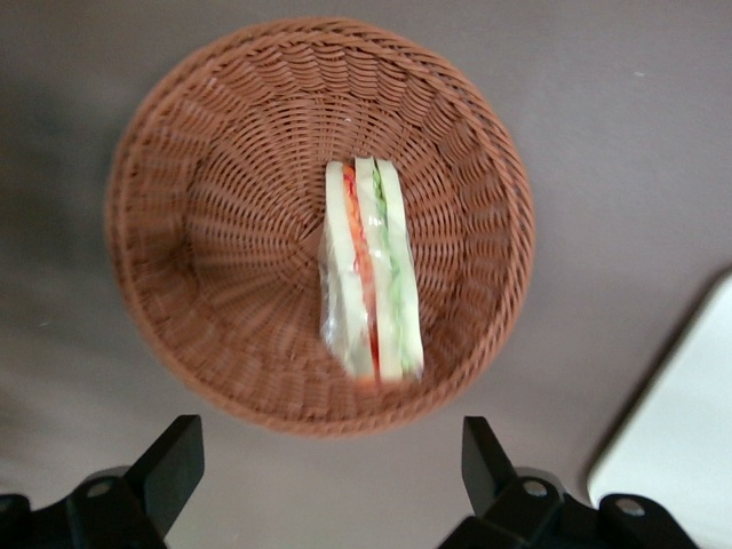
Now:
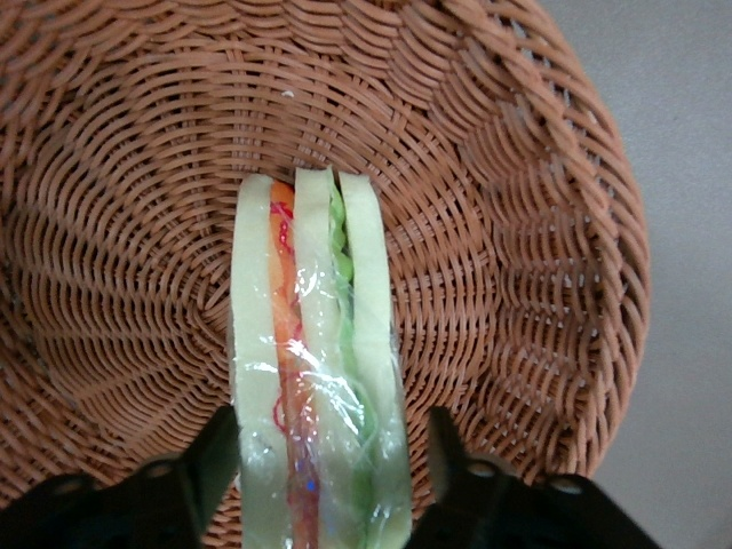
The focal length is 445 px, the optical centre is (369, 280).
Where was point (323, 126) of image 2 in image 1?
[366, 136]
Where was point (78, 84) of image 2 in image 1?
[236, 117]
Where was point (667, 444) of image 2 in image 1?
[575, 326]
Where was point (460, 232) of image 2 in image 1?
[441, 193]
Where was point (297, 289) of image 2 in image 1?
[360, 214]
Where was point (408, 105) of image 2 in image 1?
[410, 124]
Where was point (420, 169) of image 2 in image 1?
[418, 158]
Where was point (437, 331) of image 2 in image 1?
[430, 250]
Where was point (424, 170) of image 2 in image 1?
[420, 158]
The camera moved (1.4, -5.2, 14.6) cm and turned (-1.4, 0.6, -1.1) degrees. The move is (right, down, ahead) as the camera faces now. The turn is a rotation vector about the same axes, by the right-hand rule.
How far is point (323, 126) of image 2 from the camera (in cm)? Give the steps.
In image 1: (366, 136)
Lens distortion: small
Without the rotation = (366, 136) rotated by (1.4, -0.6, 1.1) degrees = (364, 124)
Shift in x = 364 − 323 = 41 px
Pixels from centre = 364 − 369 = -5 px
Depth = (focal length × move right − pixels from centre × move ahead) ÷ shift = (445 × 1.4 − (-5) × 14.6) ÷ 41 = (623 − (-73)) ÷ 41 = 696 ÷ 41 = 17.0 cm
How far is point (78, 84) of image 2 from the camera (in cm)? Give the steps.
In image 1: (236, 117)
Lens distortion: small
Without the rotation = (236, 117) rotated by (1.4, -0.6, 1.1) degrees = (233, 101)
Shift in x = 233 − 78 = 155 px
Pixels from centre = 233 − 369 = -136 px
Depth = (focal length × move right − pixels from centre × move ahead) ÷ shift = (445 × 1.4 − (-136) × 14.6) ÷ 155 = (623 − (-1985.6)) ÷ 155 = 2608.6 ÷ 155 = 16.8 cm
